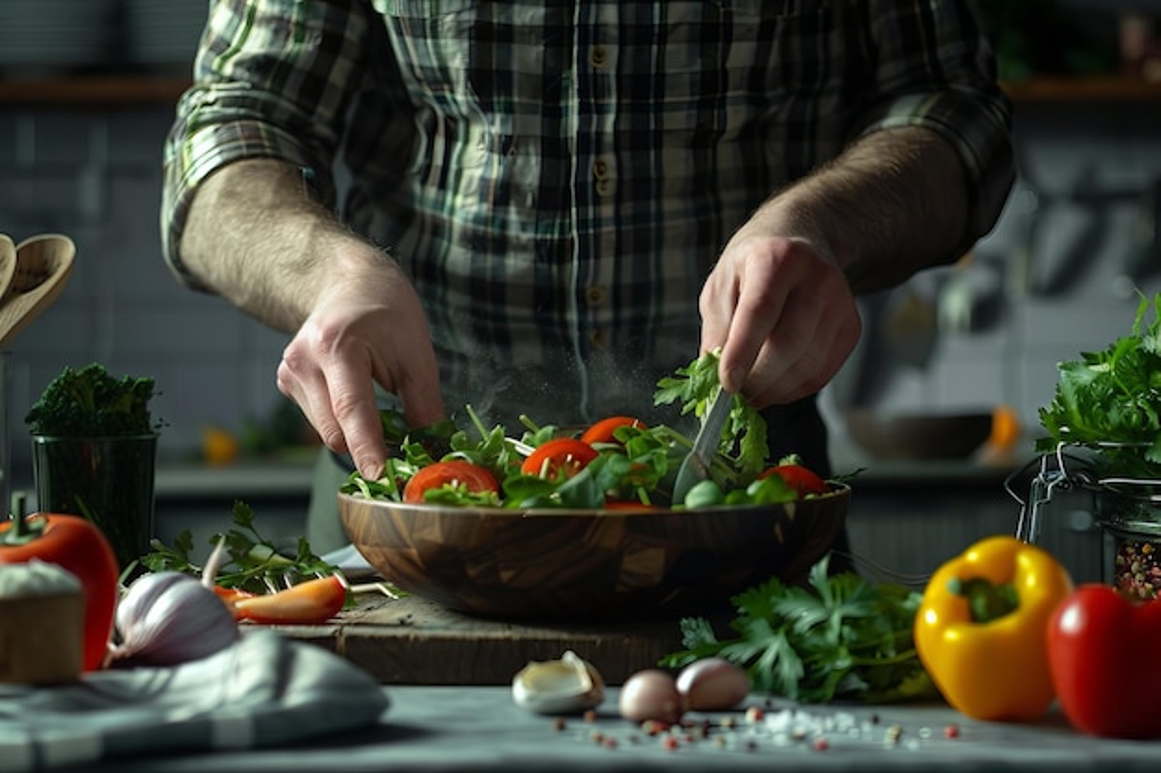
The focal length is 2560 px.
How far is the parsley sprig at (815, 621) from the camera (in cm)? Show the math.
Edges: (663, 664), (918, 657)
Actual span ≈ 13.7 cm
Apparent span = √((918 − 663)² + (664 − 657)²) = 255 px
Distance = focal length × actual span ÷ apparent span = 2560 × 13.7 ÷ 255 = 137.5 cm
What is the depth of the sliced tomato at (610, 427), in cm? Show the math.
Edges: (583, 443), (634, 417)
Actual span ≈ 3.6 cm
Apparent span = √((634 − 583)² + (443 − 417)²) = 57 px
Distance = focal length × actual span ÷ apparent span = 2560 × 3.6 ÷ 57 = 161.7 cm
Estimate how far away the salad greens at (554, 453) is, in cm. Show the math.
Edges: (340, 491), (826, 482)
Actual span ≈ 29.7 cm
Apparent span = √((826 − 340)² + (491 − 482)²) = 486 px
Distance = focal length × actual span ÷ apparent span = 2560 × 29.7 ÷ 486 = 156.4 cm
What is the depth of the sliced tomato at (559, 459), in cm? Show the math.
Edges: (521, 466), (597, 454)
Actual span ≈ 4.6 cm
Apparent span = √((597 − 521)² + (466 − 454)²) = 77 px
Distance = focal length × actual span ÷ apparent span = 2560 × 4.6 ÷ 77 = 152.9 cm
